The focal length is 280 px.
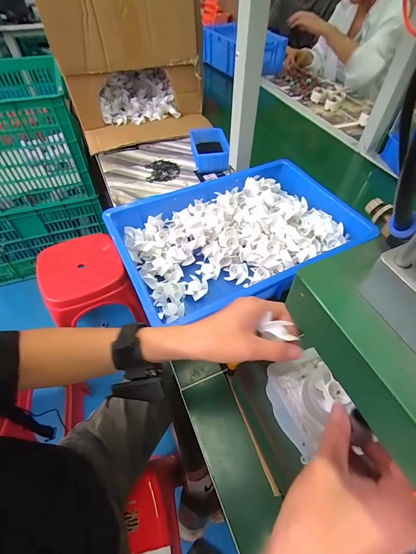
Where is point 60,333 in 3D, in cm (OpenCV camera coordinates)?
(-17.2, 6.7, 32.9)

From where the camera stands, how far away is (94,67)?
73.5 cm

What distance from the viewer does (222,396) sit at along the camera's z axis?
47.4cm

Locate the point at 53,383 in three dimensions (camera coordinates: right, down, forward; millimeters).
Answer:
(-182, 126, 331)

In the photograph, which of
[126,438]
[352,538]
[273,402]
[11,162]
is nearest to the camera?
[352,538]

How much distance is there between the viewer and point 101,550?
38.8 cm

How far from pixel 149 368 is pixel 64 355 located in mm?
95

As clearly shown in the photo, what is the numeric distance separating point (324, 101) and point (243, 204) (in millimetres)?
761

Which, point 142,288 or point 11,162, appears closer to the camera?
point 142,288

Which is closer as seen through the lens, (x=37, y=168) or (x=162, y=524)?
(x=162, y=524)

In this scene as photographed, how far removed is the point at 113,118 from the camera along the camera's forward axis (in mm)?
866

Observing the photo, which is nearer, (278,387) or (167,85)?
(278,387)

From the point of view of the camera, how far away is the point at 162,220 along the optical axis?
1.867 feet

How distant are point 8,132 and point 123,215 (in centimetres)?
77.5

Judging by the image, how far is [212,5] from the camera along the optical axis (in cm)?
143.5

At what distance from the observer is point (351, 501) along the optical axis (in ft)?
0.575

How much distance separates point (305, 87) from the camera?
3.576ft

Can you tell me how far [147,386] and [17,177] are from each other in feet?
3.674

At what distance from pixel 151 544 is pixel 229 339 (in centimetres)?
50.6

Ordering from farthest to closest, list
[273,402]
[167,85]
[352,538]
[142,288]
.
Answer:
[167,85], [142,288], [273,402], [352,538]

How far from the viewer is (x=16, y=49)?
180.9cm

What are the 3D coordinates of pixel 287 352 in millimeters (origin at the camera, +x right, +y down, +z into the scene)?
(83, 79, 282)

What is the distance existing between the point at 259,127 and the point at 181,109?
67.5 centimetres
